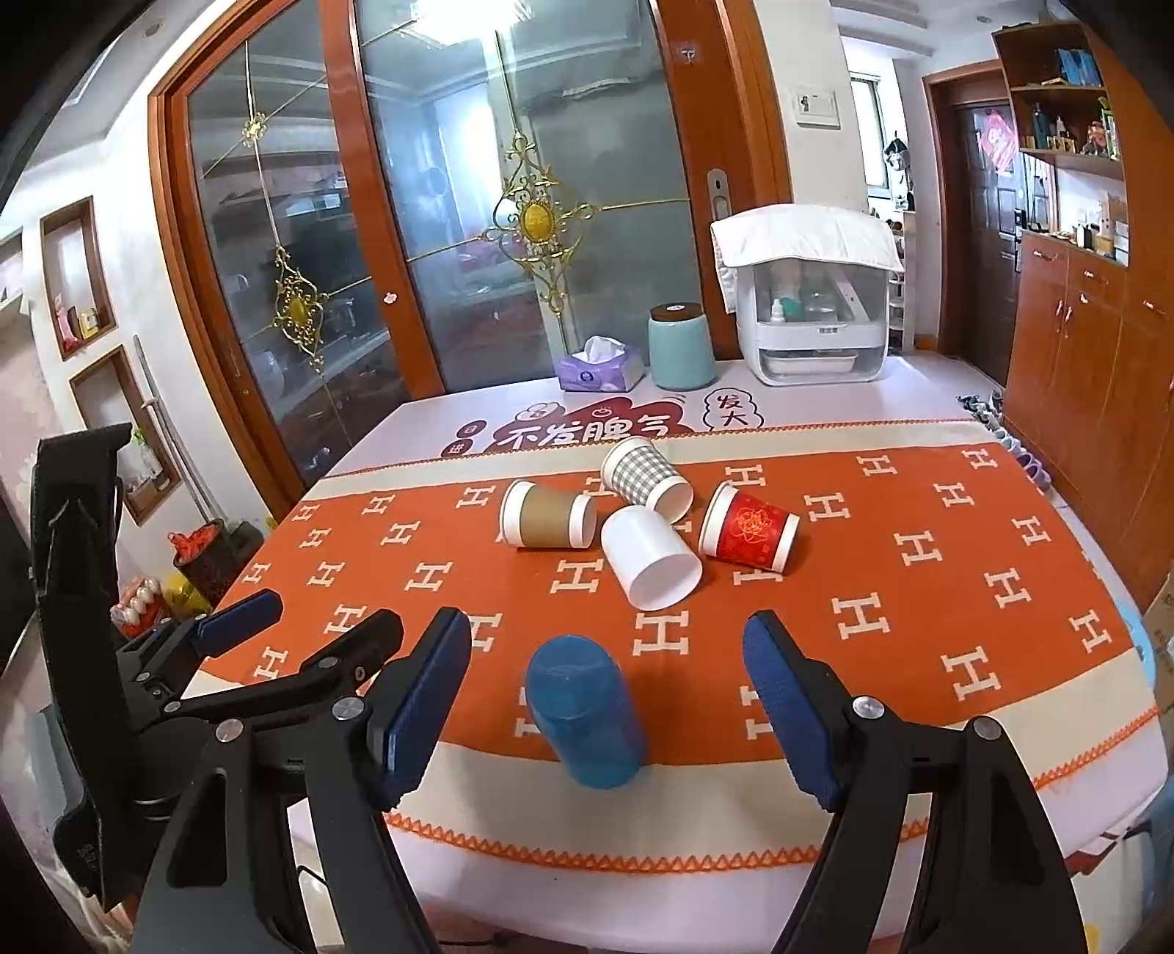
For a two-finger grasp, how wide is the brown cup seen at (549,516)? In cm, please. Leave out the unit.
6.2
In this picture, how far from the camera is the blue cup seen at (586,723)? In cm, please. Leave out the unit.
21.7
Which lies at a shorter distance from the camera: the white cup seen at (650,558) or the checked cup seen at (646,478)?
white cup
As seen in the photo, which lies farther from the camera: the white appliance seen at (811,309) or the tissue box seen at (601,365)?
tissue box
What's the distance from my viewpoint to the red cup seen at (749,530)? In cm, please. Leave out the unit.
37.3
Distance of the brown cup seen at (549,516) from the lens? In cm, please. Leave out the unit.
44.3
